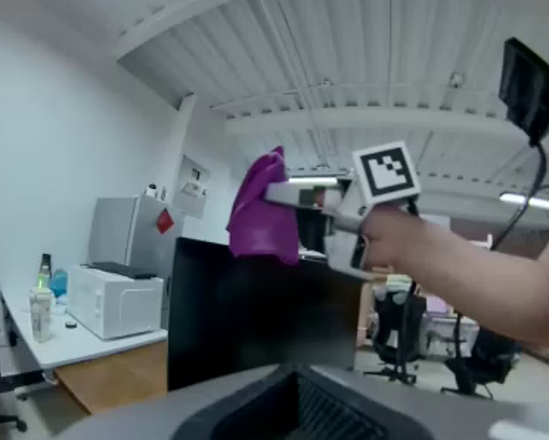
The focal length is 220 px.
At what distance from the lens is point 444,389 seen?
1.42 m

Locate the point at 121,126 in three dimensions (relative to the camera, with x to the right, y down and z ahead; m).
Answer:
(-1.254, -0.818, 1.644)

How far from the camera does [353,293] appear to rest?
0.62 metres

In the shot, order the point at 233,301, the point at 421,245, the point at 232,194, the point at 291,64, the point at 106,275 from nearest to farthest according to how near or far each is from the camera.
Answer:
the point at 421,245 → the point at 233,301 → the point at 106,275 → the point at 291,64 → the point at 232,194

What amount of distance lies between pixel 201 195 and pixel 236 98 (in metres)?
1.08

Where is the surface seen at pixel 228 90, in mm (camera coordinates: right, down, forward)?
(-460, -1305, 2137)

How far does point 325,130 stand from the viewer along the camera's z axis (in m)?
2.56

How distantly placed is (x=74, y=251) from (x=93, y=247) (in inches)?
6.16

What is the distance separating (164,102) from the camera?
2043 mm

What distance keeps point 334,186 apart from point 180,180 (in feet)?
6.83

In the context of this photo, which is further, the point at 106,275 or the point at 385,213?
the point at 106,275

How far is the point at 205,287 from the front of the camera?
332 mm

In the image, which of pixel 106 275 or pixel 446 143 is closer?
pixel 106 275

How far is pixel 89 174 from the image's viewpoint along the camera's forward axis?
141.9cm

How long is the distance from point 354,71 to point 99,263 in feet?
7.28

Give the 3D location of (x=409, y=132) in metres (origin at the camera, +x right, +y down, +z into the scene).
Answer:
(1.455, -1.006, 2.215)

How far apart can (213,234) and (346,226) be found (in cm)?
249.8

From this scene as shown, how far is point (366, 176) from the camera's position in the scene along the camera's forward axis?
233 millimetres

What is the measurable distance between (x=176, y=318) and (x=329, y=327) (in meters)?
0.40

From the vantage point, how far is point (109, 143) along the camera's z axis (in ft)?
5.12

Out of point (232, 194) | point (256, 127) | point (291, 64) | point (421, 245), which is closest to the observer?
point (421, 245)

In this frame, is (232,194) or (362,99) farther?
(232,194)

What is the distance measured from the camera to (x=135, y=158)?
179.8 centimetres
